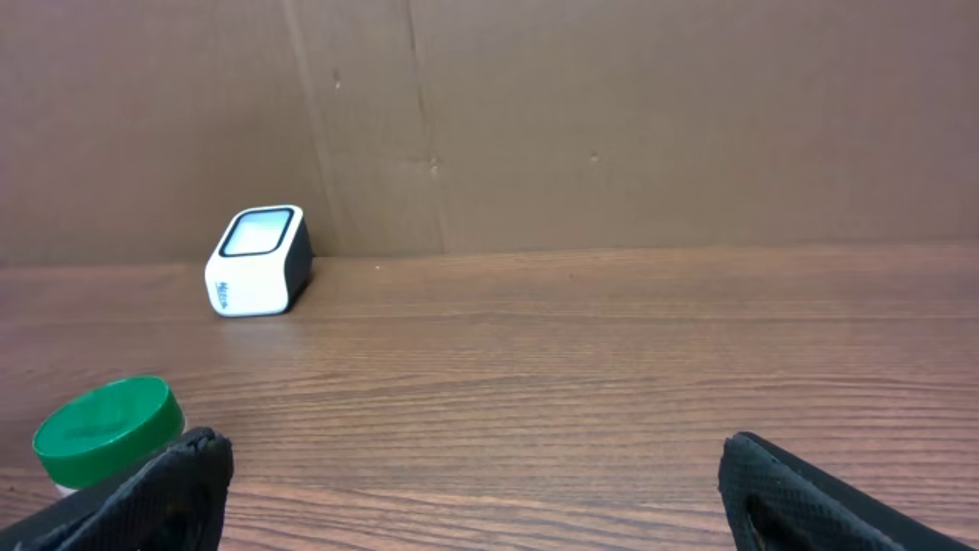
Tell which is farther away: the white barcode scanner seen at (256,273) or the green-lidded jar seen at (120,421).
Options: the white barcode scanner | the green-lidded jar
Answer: the white barcode scanner
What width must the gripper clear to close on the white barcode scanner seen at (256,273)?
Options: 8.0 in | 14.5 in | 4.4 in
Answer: 4.4 in
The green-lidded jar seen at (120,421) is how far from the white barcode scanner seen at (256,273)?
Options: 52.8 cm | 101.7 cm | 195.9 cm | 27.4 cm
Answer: 27.4 cm
